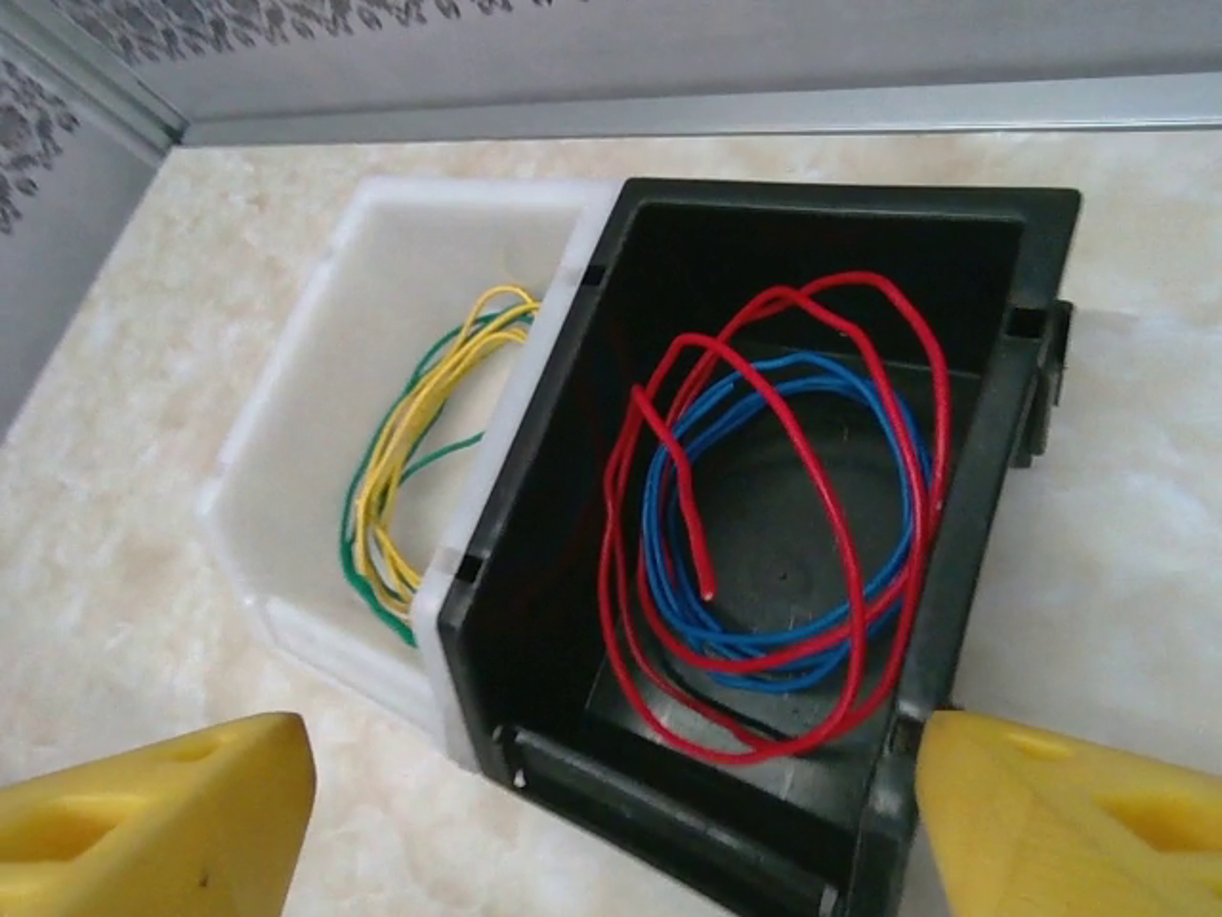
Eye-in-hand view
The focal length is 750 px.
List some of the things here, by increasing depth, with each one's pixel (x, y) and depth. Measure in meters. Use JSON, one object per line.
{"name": "black plastic bin", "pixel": [831, 830], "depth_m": 0.206}
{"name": "red wire", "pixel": [879, 631], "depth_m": 0.210}
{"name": "blue wire", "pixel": [671, 579], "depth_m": 0.233}
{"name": "white plastic bin", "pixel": [407, 260], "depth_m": 0.295}
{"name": "yellow wire", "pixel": [377, 558], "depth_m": 0.296}
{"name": "green wire", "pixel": [432, 356], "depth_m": 0.313}

